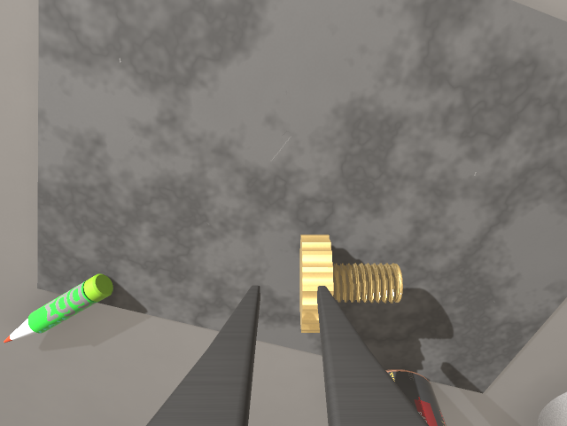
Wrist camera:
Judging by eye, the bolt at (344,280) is 186 millimeters from the camera.
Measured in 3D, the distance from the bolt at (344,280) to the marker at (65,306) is 157 millimeters.
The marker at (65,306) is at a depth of 216 millimeters.
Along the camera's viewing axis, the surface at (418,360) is 252 millimeters out.
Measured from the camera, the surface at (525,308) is 229 millimeters away.
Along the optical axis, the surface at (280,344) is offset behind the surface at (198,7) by 91 millimeters.
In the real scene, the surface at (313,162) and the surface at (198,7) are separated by 83 millimeters, point to point.
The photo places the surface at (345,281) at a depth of 185 millimeters.
